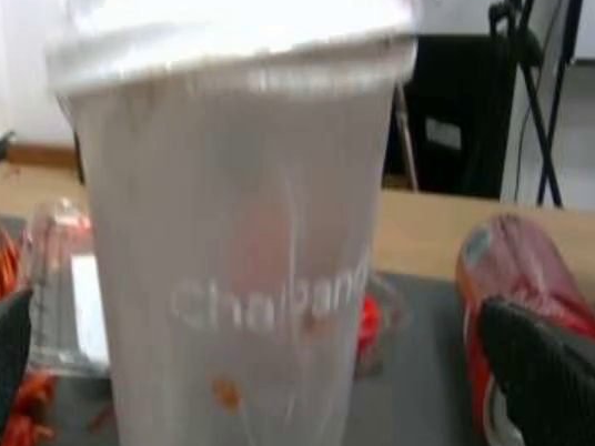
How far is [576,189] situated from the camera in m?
2.653

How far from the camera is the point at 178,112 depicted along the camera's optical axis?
0.325 ft

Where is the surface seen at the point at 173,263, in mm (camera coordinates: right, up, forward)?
(-26, -6, 112)

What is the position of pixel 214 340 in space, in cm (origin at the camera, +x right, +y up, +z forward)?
(-1.8, -1.9, 11.7)

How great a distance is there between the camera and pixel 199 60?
3.74 inches

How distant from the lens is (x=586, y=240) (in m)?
0.551

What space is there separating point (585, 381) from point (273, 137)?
6.1 centimetres

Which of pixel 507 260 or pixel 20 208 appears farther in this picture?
pixel 20 208

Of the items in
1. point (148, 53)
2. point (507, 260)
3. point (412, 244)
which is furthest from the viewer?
point (412, 244)

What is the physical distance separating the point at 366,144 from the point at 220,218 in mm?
33

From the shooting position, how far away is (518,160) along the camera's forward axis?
235.1 cm

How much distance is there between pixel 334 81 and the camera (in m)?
0.104

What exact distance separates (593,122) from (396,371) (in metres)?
2.581

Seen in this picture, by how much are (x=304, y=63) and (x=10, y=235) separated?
0.448m

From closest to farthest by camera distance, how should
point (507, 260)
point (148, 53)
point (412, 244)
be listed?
point (148, 53), point (507, 260), point (412, 244)

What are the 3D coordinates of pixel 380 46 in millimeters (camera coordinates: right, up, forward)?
(15, 26, 112)

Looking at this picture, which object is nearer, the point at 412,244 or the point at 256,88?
the point at 256,88

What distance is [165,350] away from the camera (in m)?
0.120

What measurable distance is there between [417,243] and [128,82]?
0.445 m

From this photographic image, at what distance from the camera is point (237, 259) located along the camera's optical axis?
111 millimetres

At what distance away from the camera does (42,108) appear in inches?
28.74

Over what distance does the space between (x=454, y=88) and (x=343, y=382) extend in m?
2.531

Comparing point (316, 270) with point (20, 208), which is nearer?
point (316, 270)
